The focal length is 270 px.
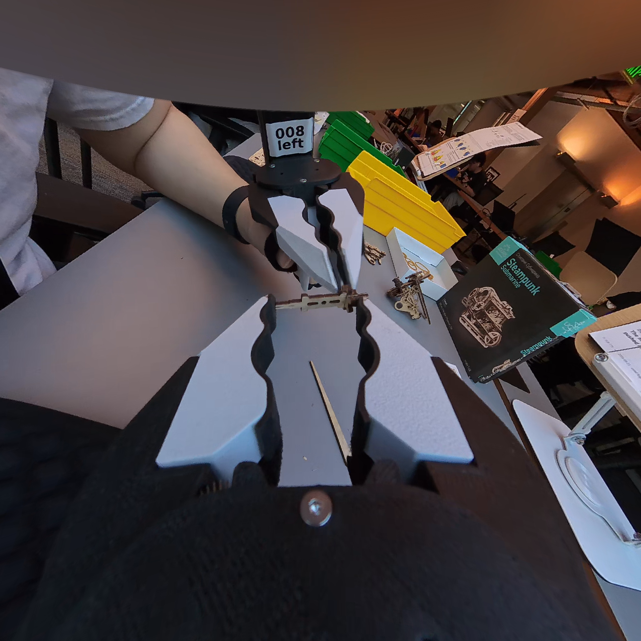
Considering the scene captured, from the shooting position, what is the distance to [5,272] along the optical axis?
18.7 centimetres

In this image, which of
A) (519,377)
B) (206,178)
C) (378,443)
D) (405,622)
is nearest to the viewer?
(405,622)

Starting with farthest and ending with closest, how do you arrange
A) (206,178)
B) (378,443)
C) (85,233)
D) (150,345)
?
(85,233) > (206,178) > (150,345) > (378,443)

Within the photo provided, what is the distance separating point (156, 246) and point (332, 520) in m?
0.314

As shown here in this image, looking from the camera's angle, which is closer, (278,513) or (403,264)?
(278,513)

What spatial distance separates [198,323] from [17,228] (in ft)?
0.480

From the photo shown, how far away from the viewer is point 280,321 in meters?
0.304

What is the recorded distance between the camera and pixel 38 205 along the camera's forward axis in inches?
14.60

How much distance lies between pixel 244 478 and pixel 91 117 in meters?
0.374

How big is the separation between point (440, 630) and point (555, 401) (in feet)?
9.464

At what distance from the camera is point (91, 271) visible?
0.753ft

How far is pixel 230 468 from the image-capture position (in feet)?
0.213

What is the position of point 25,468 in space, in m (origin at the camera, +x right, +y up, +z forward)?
(-0.142, -0.071, 0.129)

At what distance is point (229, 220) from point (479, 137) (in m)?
1.387

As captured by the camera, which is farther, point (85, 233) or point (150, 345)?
point (85, 233)

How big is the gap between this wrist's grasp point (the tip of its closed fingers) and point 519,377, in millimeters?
570

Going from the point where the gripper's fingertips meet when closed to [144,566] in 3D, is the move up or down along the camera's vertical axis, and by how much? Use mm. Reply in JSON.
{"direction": "down", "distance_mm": 53}

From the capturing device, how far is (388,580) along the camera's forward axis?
0.042m

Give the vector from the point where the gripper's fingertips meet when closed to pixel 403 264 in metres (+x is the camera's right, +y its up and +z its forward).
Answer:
(0.168, 0.099, 0.385)

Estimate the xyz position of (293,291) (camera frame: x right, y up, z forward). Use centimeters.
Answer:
(-3.5, 3.7, 35.0)

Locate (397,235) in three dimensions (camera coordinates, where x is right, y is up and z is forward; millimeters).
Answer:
(191, 210, 666)

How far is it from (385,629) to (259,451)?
4.4 cm

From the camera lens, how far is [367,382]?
8.2 centimetres

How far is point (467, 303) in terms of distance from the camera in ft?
1.607

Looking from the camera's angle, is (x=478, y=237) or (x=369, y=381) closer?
(x=369, y=381)

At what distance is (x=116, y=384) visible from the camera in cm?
18.6

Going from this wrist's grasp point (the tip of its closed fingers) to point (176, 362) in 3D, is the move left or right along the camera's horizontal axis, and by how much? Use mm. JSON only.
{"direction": "left", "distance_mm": 115}
